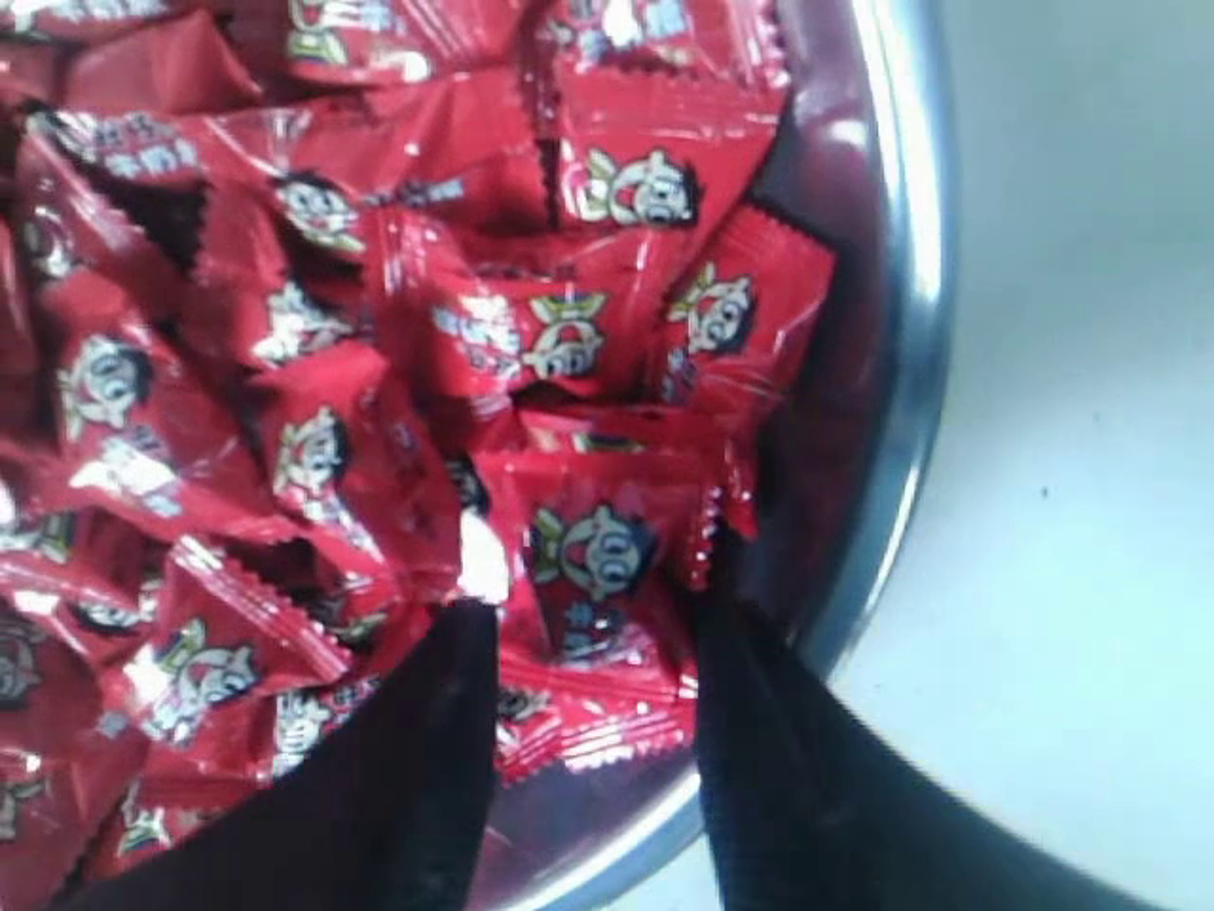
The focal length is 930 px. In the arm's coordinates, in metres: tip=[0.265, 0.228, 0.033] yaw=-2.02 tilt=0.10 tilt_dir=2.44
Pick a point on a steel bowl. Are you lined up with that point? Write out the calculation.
Steel bowl: pixel (858, 166)
Spot straight below the gripper: (601, 623)
Offset right in the picture ≈ 0.029 m
Offset up in the picture ≈ 0.060 m
Picture right, in the arm's axes = (cos(yaw), sin(yaw)) = (cos(-2.02), sin(-2.02)) = (-0.434, -0.901)
Picture up, in the arm's axes = (-sin(yaw), cos(yaw)) = (0.901, -0.434)
Move = offset right · picture right + offset up · picture up = 0.029 · (-0.434, -0.901) + 0.060 · (0.901, -0.434) = (0.041, -0.052) m
New position = tip + move = (0.265, 0.228) + (0.041, -0.052) = (0.306, 0.176) m
Length of the move = √(0.041² + (-0.052)²) = 0.066 m
Lined up (within 0.02 m)? 0.066 ≥ 0.02, so no
